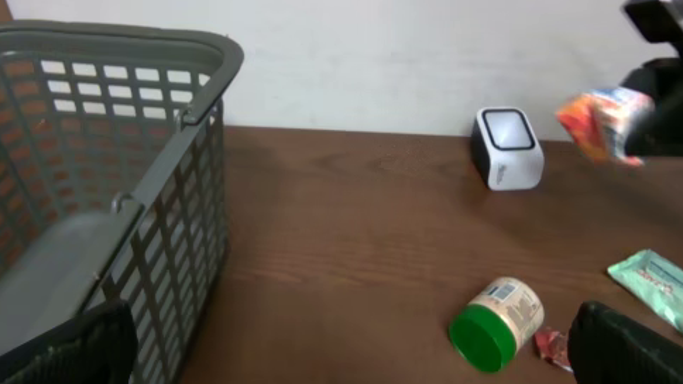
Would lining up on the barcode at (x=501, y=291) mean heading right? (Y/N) Y
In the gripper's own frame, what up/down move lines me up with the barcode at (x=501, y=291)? down 26.3 cm
